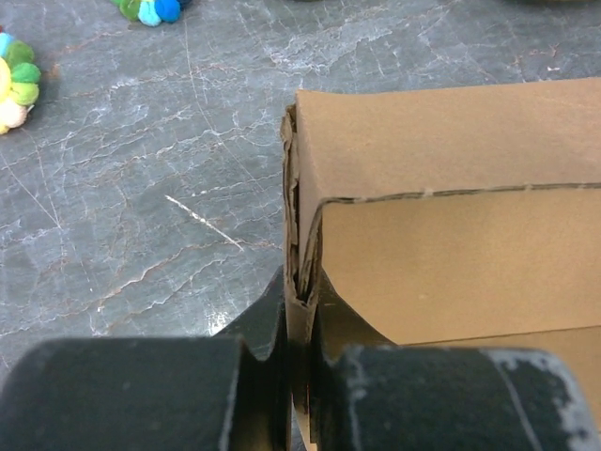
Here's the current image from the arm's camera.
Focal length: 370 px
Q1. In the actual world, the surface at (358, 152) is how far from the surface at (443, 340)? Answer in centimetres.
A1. 16.9

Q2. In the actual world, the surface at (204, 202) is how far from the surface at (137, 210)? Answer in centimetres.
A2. 4.7

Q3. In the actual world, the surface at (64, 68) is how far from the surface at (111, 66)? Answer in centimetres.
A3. 3.5

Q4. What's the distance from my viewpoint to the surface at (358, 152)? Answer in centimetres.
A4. 8.3

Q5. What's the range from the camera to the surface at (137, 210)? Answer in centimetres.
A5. 25.5

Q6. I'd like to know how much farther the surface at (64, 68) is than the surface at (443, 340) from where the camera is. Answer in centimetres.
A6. 6.3

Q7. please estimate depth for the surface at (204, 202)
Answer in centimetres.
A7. 25.7

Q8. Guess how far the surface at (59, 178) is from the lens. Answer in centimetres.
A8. 25.9

